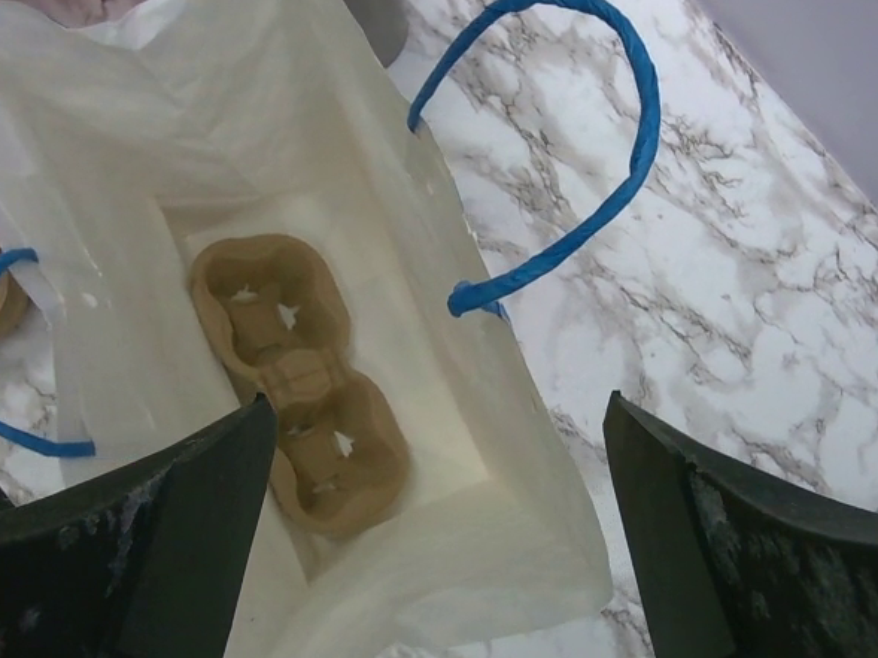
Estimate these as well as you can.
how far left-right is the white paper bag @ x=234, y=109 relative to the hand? 10.3 centimeters to the left
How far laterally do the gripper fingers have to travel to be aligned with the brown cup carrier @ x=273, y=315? 13.5 centimeters to the left
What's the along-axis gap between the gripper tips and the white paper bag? 18.9 centimeters
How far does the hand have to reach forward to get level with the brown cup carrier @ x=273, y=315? 22.1 centimeters
